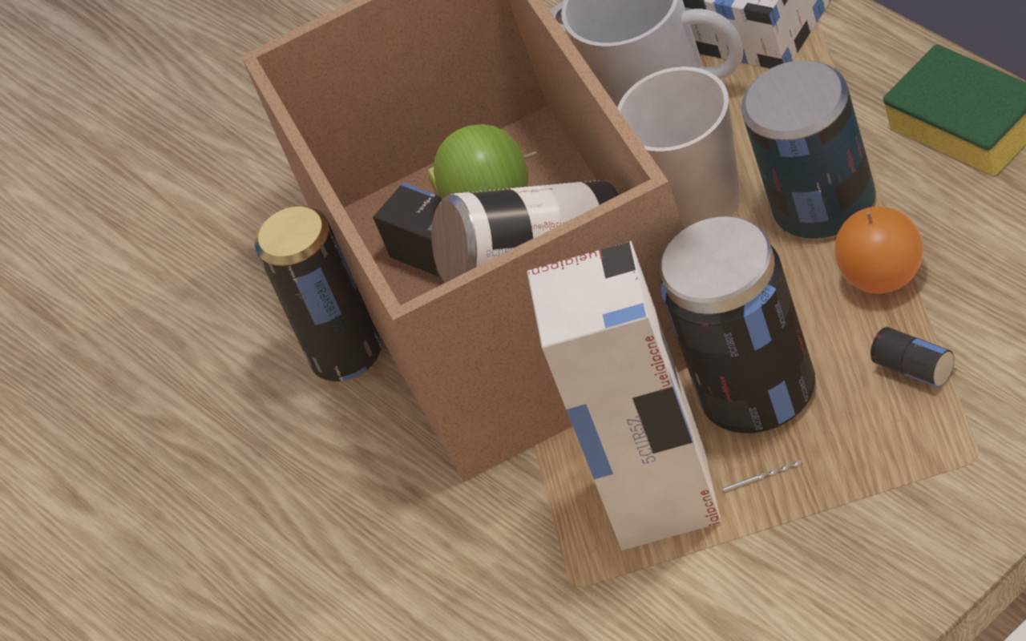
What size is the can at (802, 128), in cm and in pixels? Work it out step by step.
True span ≈ 12.6 cm
Edges: (783, 63), (835, 236)
Span in pixels = √((835 − 783)² + (236 − 63)²) = 181 px
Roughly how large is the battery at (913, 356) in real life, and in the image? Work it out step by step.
True span ≈ 5.5 cm
Edges: (873, 342), (951, 371)
Span in pixels = √((951 − 873)² + (371 − 342)²) = 83 px
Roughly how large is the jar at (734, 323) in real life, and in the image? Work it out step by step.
True span ≈ 15.1 cm
Edges: (703, 221), (768, 429)
Span in pixels = √((768 − 703)² + (429 − 221)²) = 218 px
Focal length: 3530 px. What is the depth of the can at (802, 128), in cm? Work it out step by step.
Depth = focal length × true span ÷ span in pixels = 3530 × 12.6 ÷ 181 = 245.7 cm
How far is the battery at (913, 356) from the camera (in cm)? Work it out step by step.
Depth = focal length × true span ÷ span in pixels = 3530 × 5.5 ÷ 83 = 233.9 cm
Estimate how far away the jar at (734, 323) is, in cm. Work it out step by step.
Depth = focal length × true span ÷ span in pixels = 3530 × 15.1 ÷ 218 = 244.5 cm
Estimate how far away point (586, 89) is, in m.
2.37
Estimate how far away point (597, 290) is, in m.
2.18
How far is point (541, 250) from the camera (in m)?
2.28
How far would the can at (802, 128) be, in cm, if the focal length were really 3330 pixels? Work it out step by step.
Depth = focal length × true span ÷ span in pixels = 3330 × 12.6 ÷ 181 = 231.8 cm
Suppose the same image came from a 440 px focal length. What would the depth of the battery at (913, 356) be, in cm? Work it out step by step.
Depth = focal length × true span ÷ span in pixels = 440 × 5.5 ÷ 83 = 29.2 cm
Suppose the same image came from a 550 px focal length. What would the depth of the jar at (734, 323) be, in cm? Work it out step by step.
Depth = focal length × true span ÷ span in pixels = 550 × 15.1 ÷ 218 = 38.1 cm
